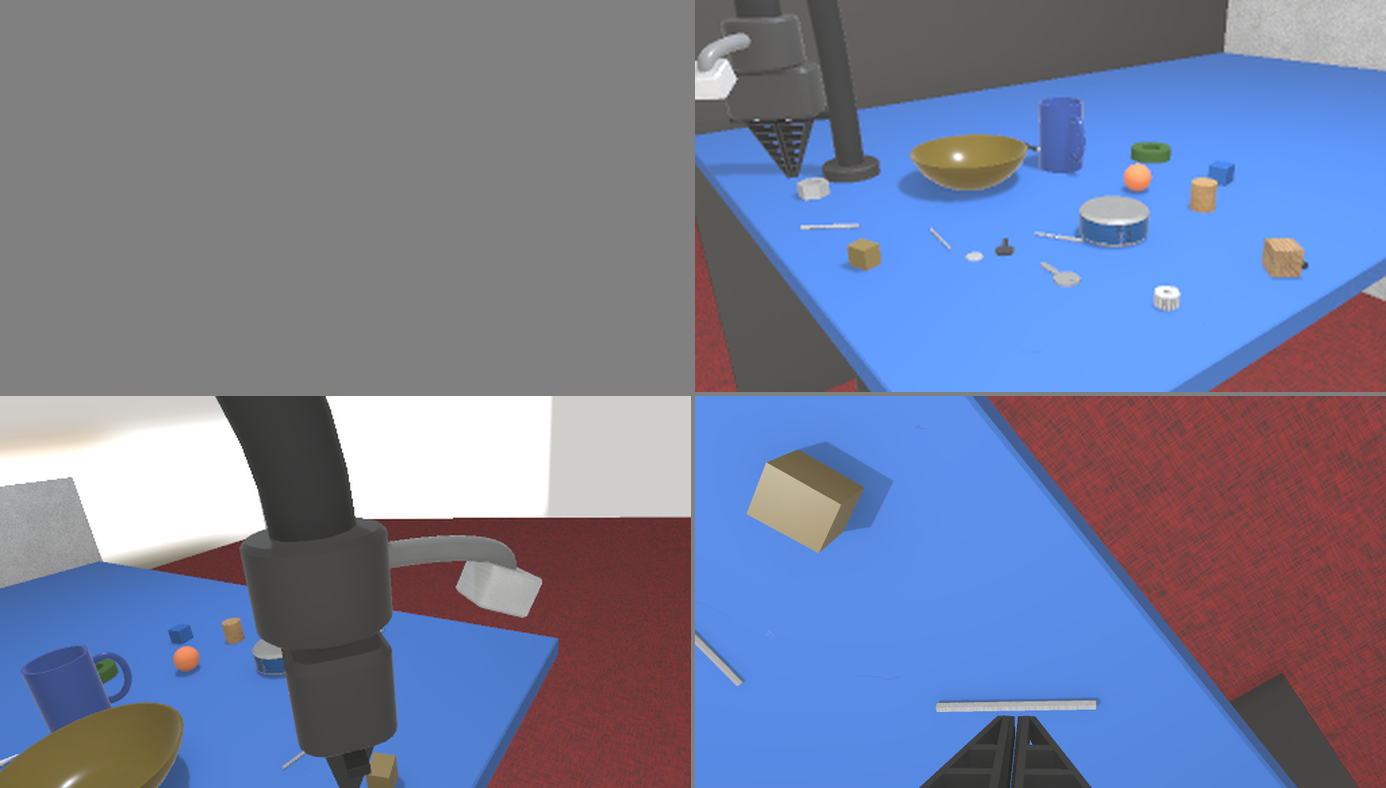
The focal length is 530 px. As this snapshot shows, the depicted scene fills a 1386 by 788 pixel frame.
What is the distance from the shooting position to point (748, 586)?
9.21 inches

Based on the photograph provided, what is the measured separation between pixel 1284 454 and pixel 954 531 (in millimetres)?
844

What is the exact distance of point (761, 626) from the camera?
242mm

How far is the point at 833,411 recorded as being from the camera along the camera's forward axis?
201 mm

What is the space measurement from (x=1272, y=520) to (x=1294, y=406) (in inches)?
7.63

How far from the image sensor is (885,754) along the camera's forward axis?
10.71 inches

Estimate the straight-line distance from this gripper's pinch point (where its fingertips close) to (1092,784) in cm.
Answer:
14.7

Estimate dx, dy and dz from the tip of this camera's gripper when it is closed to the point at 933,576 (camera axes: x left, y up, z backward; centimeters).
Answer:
(3.9, 4.4, -8.2)

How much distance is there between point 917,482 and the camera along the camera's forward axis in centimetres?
21.1

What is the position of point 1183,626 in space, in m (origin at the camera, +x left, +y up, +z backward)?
(-0.282, -0.068, -1.050)

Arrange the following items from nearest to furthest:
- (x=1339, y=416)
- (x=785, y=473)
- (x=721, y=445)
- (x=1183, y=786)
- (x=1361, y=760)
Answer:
(x=785, y=473), (x=721, y=445), (x=1183, y=786), (x=1339, y=416), (x=1361, y=760)

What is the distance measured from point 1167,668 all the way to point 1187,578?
79.6 centimetres

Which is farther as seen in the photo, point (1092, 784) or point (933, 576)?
point (1092, 784)

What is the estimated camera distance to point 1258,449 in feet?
2.957

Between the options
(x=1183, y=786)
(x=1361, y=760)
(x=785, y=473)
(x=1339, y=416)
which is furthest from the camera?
(x=1361, y=760)

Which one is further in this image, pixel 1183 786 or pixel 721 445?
pixel 1183 786

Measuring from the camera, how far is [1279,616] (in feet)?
3.389

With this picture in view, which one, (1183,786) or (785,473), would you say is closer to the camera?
(785,473)

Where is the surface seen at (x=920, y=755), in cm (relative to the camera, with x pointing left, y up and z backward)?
(6.1, -8.3, -27.1)

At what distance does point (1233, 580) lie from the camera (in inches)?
39.56

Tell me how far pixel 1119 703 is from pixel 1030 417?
730 millimetres

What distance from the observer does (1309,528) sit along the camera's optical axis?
0.956 meters

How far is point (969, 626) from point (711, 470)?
12.1 cm

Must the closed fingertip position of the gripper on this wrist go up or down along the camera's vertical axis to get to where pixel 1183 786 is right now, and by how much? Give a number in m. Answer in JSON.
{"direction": "down", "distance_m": 0.063}

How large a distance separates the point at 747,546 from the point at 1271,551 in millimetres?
931

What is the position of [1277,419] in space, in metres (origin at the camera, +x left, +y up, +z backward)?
(-0.393, 0.285, -0.879)

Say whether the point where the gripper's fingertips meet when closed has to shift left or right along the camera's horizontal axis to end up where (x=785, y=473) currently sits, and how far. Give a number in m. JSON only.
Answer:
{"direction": "left", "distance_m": 0.083}
